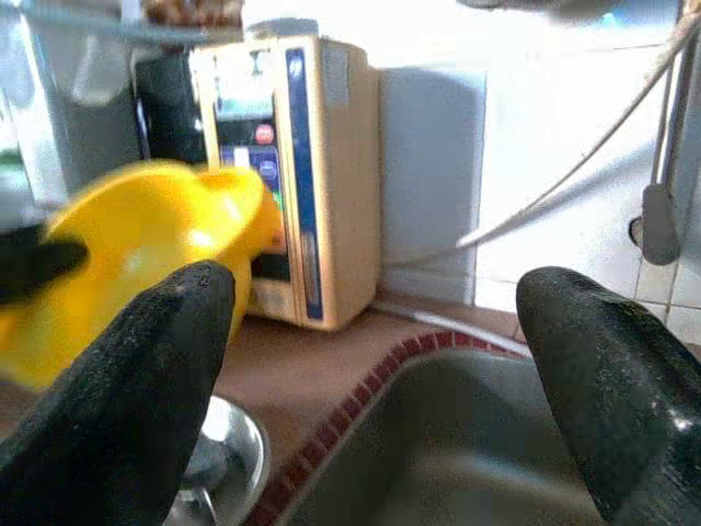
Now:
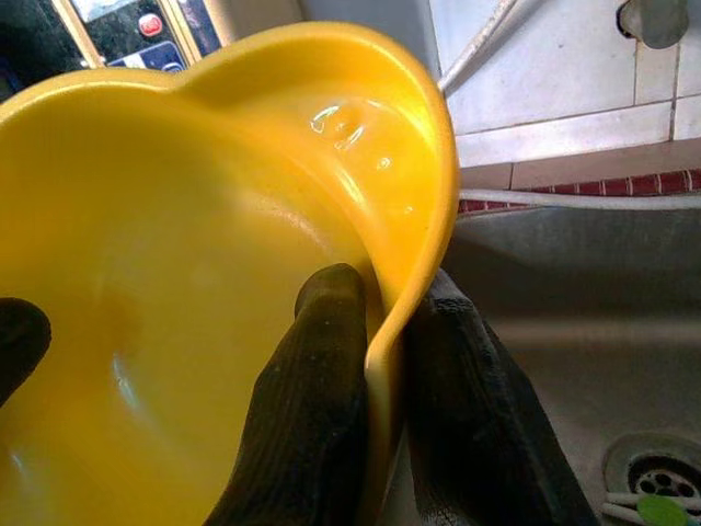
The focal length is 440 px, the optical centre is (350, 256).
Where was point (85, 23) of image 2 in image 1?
[217, 121]
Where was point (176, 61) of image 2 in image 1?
[273, 166]
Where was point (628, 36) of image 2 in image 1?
[635, 244]
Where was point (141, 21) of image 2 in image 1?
[258, 132]
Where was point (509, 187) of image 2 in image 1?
[511, 336]
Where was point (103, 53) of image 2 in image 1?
[222, 145]
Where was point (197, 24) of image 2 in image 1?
[299, 146]
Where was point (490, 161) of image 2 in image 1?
[503, 309]
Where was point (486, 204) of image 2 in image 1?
[489, 345]
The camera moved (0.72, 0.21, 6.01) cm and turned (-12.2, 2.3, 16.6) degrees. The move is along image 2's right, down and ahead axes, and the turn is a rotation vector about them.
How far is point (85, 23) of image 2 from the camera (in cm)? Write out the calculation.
Match in image 1: (217, 121)
Lens distortion: small
Without the rotation = (217, 121) rotated by (12.2, -2.3, -16.6) degrees = (134, 61)
Parallax in x = 134 − 85 = 49 px
Pixels from centre = 134 − 350 = -216 px
Depth = (focal length × move right − pixels from centre × move ahead) ÷ parallax = (440 × 0.72 − (-216) × 6.01) ÷ 49 = (316.8 − (-1298.16)) ÷ 49 = 1614.96 ÷ 49 = 33.0 cm
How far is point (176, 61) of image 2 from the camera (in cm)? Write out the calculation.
Match in image 1: (273, 166)
Lens distortion: small
Without the rotation = (273, 166) rotated by (12.2, -2.3, -16.6) degrees = (211, 94)
Parallax in x = 211 − 176 = 35 px
Pixels from centre = 211 − 350 = -139 px
Depth = (focal length × move right − pixels from centre × move ahead) ÷ parallax = (440 × 0.72 − (-139) × 6.01) ÷ 35 = (316.8 − (-835.39)) ÷ 35 = 1152.19 ÷ 35 = 32.9 cm
